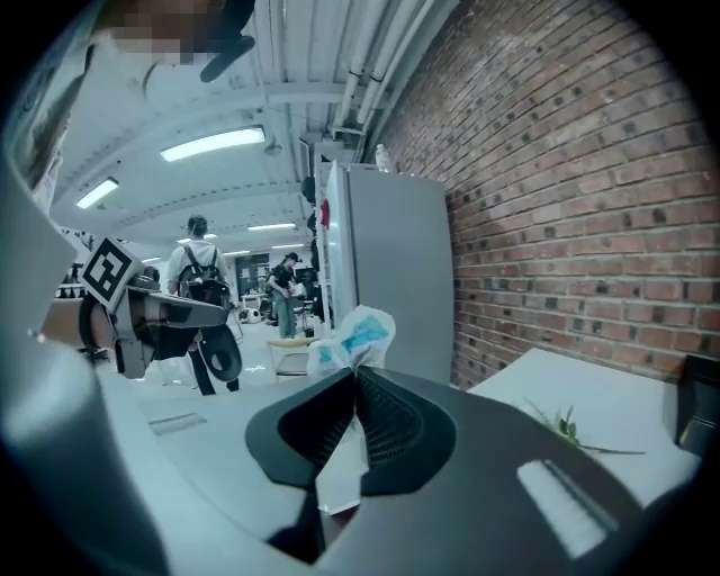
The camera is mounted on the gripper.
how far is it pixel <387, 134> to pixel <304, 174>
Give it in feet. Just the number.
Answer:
4.9
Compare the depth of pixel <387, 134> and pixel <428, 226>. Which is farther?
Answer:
pixel <387, 134>
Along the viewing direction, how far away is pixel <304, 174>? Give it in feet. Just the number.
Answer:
7.5
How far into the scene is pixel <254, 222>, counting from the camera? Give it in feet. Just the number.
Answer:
11.6
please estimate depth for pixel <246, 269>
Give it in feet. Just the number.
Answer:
12.4
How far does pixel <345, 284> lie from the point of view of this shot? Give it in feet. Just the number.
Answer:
2.1
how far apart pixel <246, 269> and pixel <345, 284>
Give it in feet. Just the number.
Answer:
13.7
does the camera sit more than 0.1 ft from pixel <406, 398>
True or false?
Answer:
True.
